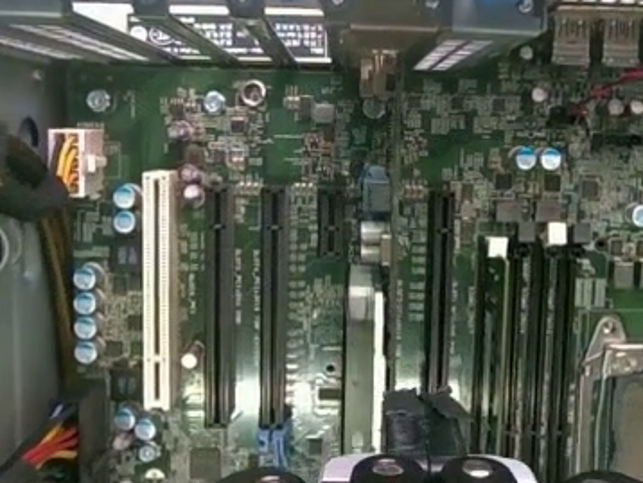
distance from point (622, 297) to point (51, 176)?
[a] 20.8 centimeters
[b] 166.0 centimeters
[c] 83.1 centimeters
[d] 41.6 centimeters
[a] 20.8 centimeters
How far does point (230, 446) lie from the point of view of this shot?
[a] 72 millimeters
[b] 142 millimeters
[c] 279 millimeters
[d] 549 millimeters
[c] 279 millimeters
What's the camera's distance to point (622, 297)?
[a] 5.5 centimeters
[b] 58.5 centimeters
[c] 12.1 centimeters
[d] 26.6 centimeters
[d] 26.6 centimeters
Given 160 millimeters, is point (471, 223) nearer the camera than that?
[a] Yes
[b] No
[b] No
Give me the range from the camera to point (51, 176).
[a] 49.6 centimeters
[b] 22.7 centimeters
[b] 22.7 centimeters
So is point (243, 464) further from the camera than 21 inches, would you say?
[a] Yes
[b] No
[b] No
